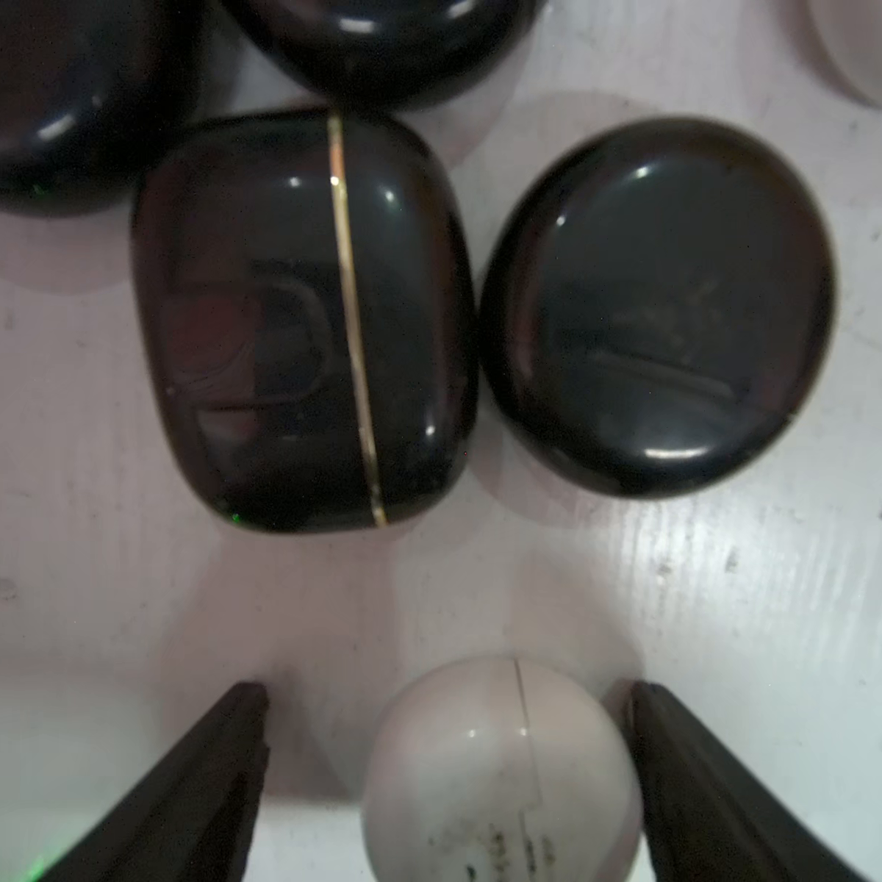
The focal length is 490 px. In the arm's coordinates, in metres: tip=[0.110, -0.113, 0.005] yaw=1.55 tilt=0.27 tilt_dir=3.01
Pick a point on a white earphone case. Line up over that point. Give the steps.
White earphone case: at (500, 762)
Spot straight below the gripper: (446, 712)
Offset right in the image ≈ 0.008 m
Offset up in the image ≈ 0.005 m (measured in the arm's xy plane; from this camera angle, the point appears below the landing spot)
Image right, in the arm's axes = (cos(yaw), sin(yaw)) = (cos(1.55), sin(1.55)) = (0.021, 1.000)
Image up, in the arm's axes = (-sin(yaw), cos(yaw)) = (-1.000, 0.021)
Move = offset right × image right + offset up × image up = 0.008 × (0.021, 1.000) + 0.005 × (-1.000, 0.021) = (-0.005, 0.008) m
New position = tip + move = (0.110, -0.113) + (-0.005, 0.008) = (0.105, -0.105) m
Length of the move = √((-0.005)² + 0.008²) = 0.009 m
Lined up before the move (within 0.02 m)? 0.009 < 0.02, so yes
